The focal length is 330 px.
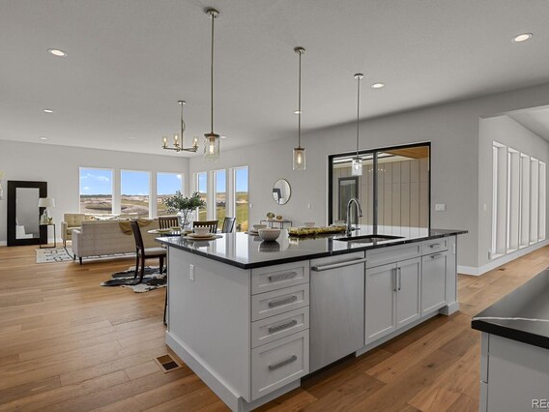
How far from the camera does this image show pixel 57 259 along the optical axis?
674cm

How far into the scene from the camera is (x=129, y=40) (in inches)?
128

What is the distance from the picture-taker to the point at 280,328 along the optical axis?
1903 mm

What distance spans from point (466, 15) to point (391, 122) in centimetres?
329

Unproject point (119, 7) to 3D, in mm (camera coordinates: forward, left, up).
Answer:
(2698, 1236, 1585)

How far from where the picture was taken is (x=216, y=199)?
11124mm

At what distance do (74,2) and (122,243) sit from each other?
4.76 m

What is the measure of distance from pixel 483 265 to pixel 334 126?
12.4 feet

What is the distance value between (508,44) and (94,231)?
673cm

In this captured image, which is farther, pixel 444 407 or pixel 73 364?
pixel 73 364

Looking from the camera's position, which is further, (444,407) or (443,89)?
(443,89)

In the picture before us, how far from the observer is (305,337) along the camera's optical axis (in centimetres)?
202

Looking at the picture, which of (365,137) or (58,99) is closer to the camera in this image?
(58,99)

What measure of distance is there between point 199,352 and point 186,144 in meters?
7.63

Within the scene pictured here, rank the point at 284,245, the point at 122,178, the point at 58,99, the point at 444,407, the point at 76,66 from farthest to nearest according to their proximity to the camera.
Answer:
the point at 122,178 → the point at 58,99 → the point at 76,66 → the point at 284,245 → the point at 444,407

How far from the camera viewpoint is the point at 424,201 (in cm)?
564

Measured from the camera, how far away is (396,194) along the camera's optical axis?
19.9ft

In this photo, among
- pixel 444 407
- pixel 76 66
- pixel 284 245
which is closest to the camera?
pixel 444 407

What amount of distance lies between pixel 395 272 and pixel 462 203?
3.17 meters

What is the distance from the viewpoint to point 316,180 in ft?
24.7

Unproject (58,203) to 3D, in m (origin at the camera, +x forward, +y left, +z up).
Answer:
(9.68, 6.14, 0.07)

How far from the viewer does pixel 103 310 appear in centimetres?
364

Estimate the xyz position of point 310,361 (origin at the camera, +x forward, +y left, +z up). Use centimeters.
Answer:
(207, -23, -97)
